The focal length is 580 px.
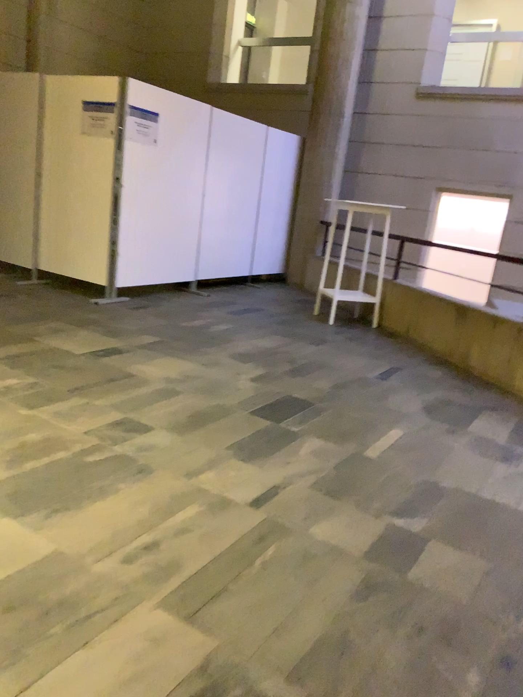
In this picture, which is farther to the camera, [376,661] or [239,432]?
[239,432]

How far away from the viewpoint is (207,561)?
1.79 m

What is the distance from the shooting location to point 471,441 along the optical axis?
3088mm

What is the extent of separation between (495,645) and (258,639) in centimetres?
65

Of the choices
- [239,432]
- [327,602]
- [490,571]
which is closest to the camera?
[327,602]

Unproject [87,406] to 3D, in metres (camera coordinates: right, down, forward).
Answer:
(-0.86, 0.32, 2.86)

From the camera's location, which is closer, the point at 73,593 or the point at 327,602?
the point at 73,593

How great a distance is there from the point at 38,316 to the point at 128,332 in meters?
0.76

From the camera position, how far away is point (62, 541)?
1788 mm

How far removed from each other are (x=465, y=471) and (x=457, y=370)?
6.35ft

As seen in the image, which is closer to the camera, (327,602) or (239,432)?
(327,602)

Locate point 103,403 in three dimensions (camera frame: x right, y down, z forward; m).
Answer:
(-0.79, 0.31, 2.92)

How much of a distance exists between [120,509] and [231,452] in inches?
26.5

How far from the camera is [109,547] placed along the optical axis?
5.87 feet

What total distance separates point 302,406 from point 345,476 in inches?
33.0

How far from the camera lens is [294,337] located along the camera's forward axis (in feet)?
15.8

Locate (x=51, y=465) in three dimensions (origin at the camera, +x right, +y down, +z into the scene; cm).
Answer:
(-81, 49, 225)

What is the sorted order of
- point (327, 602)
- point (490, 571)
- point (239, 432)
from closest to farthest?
point (327, 602) < point (490, 571) < point (239, 432)

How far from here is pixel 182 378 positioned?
11.4 ft

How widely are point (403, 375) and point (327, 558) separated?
7.93 feet

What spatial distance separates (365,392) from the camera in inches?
144

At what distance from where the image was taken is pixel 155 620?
1.51 m

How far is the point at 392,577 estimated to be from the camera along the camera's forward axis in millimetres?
1837
